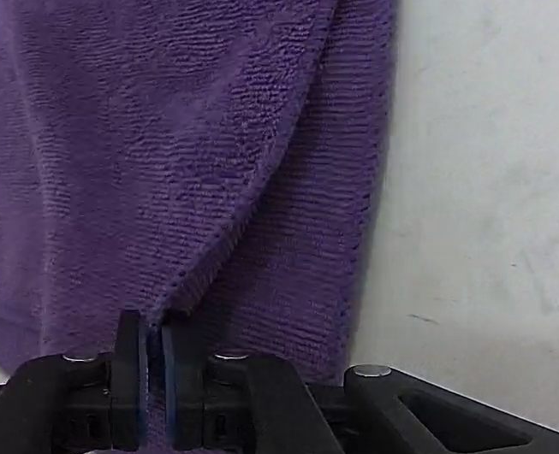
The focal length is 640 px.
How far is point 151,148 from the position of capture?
0.171 m

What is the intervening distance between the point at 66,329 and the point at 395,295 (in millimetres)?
96

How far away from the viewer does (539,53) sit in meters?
0.122

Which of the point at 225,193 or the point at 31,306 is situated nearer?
the point at 225,193

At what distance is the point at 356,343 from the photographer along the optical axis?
0.464 feet

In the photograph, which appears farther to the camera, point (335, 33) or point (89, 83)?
point (89, 83)

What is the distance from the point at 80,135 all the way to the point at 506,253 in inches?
5.24

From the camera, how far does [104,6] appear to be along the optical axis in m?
0.199

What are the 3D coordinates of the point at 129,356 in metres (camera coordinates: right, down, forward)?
(-0.025, 0.022, 0.105)

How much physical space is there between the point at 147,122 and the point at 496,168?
0.097 m

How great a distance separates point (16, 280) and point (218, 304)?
0.102 m

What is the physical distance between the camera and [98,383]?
99 millimetres

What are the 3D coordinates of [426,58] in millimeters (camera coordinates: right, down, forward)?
(34, -37, 140)

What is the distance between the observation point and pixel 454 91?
0.134 meters

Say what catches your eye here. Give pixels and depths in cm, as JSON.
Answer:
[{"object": "purple towel", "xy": [156, 1], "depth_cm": 18.1}]

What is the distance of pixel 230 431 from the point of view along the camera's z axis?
0.096 metres

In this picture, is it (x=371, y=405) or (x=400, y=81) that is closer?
(x=371, y=405)

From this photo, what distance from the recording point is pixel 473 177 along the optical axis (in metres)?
0.129
